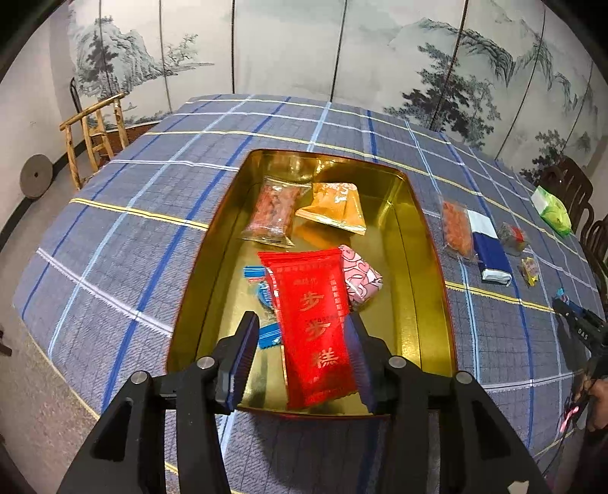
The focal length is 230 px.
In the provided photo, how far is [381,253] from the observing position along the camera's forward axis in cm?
22.4

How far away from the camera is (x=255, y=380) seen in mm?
149

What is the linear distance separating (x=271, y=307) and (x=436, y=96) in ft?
3.778

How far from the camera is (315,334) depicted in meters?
0.145

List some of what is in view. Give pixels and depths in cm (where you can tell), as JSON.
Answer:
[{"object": "gold tin", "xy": [429, 274], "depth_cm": 17.0}, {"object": "pink-patterned packet", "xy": [361, 277], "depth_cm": 17.5}, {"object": "clear pink packet", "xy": [275, 211]}, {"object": "blue packet", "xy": [265, 300], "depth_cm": 16.2}, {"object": "red snack packet", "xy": [313, 323], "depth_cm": 14.8}, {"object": "orange packet", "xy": [336, 209], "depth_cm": 21.5}]

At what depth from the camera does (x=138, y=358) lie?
141 millimetres

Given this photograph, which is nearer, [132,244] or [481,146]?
[132,244]

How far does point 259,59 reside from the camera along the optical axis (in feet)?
2.575

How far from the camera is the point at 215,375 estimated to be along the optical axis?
0.224 ft

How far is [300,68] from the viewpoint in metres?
0.802

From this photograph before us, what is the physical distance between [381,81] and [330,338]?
1.099 m

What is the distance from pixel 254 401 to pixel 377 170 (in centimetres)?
25.1

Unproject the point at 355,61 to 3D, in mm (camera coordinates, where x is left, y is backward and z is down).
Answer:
(-231, -729, -856)

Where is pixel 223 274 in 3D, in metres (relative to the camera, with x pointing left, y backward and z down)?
(0.068, -0.194, 0.014)

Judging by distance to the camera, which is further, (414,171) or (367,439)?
(414,171)

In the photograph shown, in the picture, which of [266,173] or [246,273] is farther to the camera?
[266,173]

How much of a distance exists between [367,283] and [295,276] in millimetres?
58

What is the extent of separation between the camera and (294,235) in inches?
8.94
